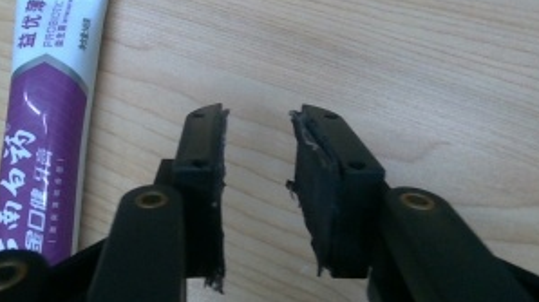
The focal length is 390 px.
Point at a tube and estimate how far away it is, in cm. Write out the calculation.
Pixel: (51, 113)
Edge pixels: (9, 98), (91, 109)
Size in the image = √((91 - 9)² + (109 - 98)²) = 83 px
Physical size ≈ 3.2 cm
Distance = focal length · physical size / size in the image = 390 · 3.2 / 83 = 15.0 cm
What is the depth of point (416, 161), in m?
0.162
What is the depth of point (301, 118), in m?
0.105
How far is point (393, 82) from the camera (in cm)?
17.2
